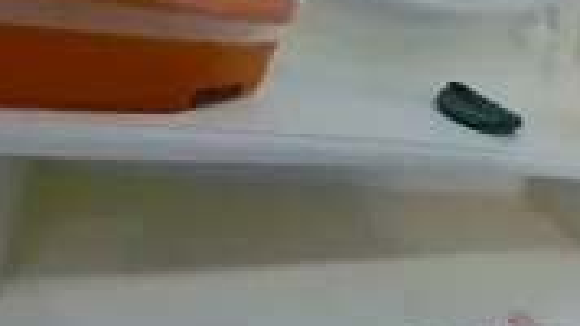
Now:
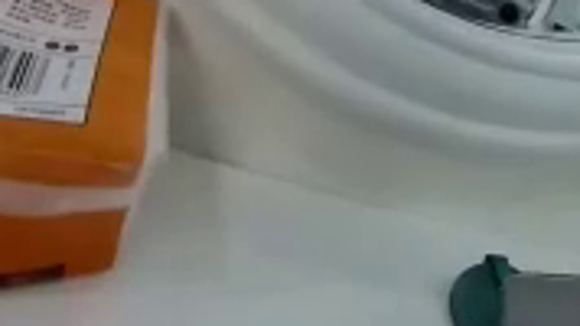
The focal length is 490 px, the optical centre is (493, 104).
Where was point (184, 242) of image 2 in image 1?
[277, 82]
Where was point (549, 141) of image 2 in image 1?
[477, 6]
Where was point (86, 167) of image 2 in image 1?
[269, 10]
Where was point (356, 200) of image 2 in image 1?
[353, 61]
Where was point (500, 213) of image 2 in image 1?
[448, 57]
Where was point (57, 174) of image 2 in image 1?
[256, 15]
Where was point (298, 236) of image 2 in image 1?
[333, 79]
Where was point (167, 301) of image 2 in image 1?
[294, 105]
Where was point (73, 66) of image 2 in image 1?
out of view
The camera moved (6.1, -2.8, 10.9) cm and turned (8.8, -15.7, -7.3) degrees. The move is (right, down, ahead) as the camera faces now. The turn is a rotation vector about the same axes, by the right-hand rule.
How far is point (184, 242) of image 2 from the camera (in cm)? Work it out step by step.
Same point in image 1: (277, 82)
Lens distortion: too large to triangulate
Depth ~ 14.3 cm
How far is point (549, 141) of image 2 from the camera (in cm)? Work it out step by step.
Same point in image 1: (477, 6)
Lens distortion: small
Corrected for the turn = (477, 6) rotated by (-8.8, 15.7, 7.3) degrees = (621, 88)
Shift in x = 621 - 549 = 72 px
Pixels from centre = 621 - 493 = 128 px
Depth = (focal length * move right - pixels from centre * move ahead) / shift = (490 * 6.1 - 128 * 10.9) / 72 = (2989 - 1395.2) / 72 = 1593.8 / 72 = 22.1 cm
